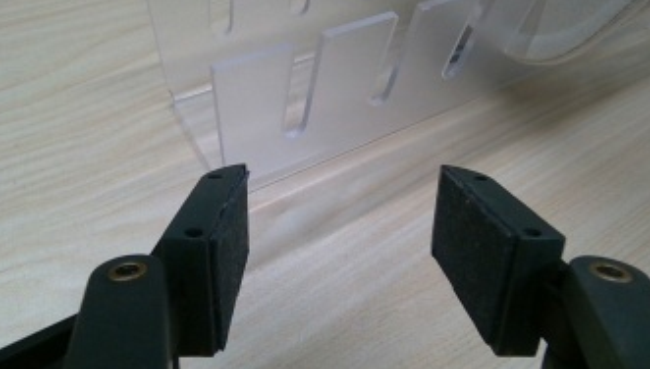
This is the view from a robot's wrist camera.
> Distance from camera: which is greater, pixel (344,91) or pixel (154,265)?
pixel (344,91)
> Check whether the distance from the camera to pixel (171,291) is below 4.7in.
yes
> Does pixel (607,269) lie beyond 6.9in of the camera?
no
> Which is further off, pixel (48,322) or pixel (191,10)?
pixel (191,10)
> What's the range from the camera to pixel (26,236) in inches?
6.1in
